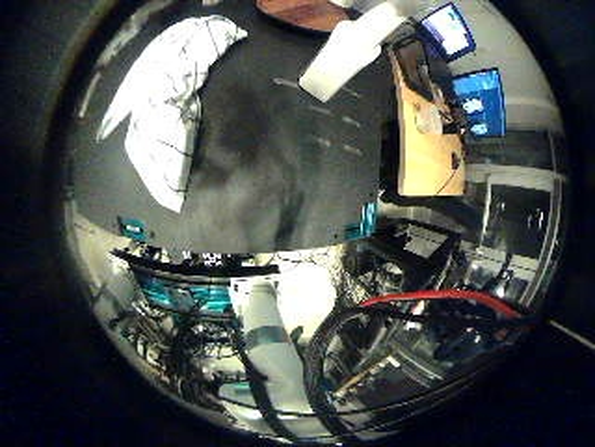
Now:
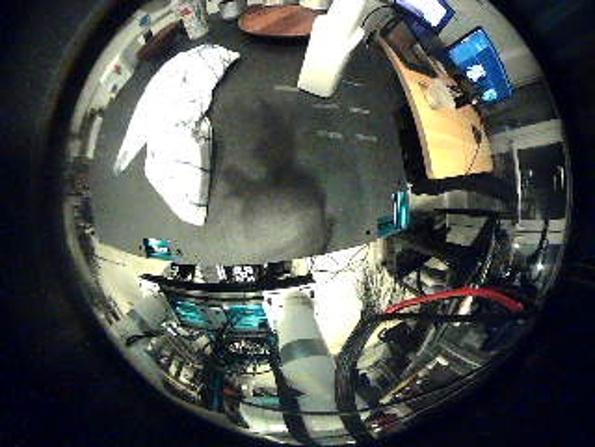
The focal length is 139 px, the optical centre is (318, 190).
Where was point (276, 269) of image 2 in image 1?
[242, 257]
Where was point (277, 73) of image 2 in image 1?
[282, 64]
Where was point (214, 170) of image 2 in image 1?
[197, 155]
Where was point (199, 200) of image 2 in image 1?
[178, 185]
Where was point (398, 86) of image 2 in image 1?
[393, 101]
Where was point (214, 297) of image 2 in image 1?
[182, 279]
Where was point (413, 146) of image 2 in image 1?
[391, 159]
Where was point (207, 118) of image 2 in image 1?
[198, 97]
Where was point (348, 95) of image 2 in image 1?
[344, 103]
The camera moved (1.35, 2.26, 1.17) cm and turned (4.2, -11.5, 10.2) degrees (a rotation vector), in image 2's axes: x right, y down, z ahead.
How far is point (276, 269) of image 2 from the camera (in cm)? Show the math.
Same point in image 1: (242, 257)
Lens distortion: too large to triangulate
Estimated depth ≈ 67.0 cm
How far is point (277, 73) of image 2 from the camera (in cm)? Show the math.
Same point in image 1: (282, 64)
Lens distortion: too large to triangulate
Estimated depth ≈ 23.1 cm
